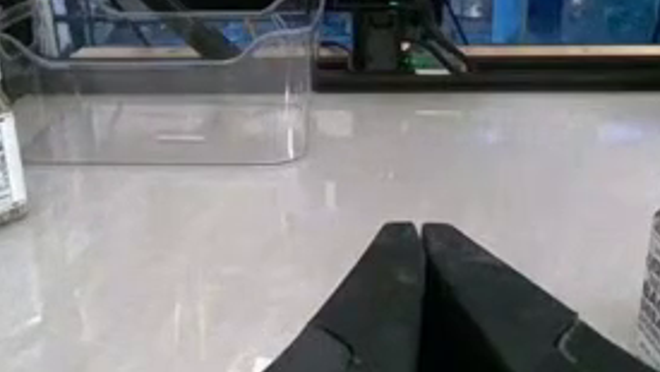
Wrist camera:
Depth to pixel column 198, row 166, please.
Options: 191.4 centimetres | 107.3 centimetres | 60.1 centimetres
60.1 centimetres
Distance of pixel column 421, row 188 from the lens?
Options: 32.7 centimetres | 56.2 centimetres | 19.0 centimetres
56.2 centimetres
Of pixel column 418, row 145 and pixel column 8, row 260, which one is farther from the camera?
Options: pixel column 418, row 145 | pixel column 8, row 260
pixel column 418, row 145
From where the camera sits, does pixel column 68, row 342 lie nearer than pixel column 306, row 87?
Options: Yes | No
Yes
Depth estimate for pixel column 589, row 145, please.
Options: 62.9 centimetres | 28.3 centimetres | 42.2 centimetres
62.9 centimetres
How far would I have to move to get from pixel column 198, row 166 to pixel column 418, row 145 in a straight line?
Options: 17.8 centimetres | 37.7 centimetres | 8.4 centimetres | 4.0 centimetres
17.8 centimetres
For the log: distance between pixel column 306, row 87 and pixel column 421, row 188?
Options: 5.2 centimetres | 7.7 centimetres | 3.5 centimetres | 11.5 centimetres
11.5 centimetres
